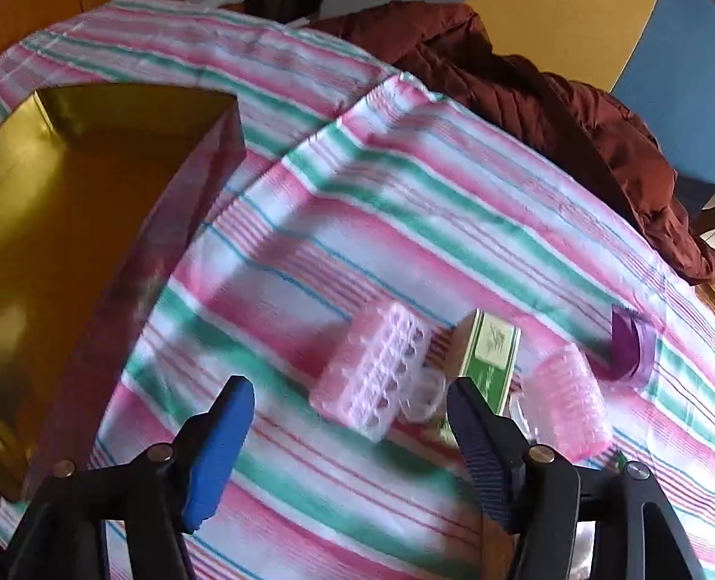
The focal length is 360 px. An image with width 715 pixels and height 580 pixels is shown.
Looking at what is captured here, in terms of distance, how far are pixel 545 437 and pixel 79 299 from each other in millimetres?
298

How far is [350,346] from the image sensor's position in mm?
169

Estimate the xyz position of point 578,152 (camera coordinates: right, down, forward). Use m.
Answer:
(0.258, -0.159, 0.335)

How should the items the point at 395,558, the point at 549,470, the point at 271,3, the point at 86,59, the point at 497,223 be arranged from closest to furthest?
the point at 549,470, the point at 395,558, the point at 497,223, the point at 86,59, the point at 271,3

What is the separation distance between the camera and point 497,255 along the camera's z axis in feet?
0.79

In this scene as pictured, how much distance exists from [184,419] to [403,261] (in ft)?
0.52

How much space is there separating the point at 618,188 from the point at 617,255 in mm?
113

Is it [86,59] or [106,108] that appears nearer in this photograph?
[106,108]

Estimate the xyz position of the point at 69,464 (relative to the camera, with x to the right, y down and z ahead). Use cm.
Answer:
(-7.1, 4.4, 5.9)

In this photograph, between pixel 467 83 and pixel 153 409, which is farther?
pixel 467 83

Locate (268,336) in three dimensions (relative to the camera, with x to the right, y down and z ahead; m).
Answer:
(-0.048, 0.026, 0.188)

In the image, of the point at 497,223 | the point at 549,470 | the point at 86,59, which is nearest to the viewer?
the point at 549,470

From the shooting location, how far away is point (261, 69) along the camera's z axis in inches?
11.93

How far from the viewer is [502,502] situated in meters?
0.06

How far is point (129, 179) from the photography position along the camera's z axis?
0.23 meters

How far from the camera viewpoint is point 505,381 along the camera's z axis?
0.543 feet

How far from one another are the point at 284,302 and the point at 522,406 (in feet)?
0.49

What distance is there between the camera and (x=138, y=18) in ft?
1.25

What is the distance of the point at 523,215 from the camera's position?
10.25 inches

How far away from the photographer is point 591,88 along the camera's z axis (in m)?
0.35

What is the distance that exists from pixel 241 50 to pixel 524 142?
0.35m

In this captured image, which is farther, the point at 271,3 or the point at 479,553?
the point at 271,3

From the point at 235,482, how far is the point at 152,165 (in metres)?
0.23
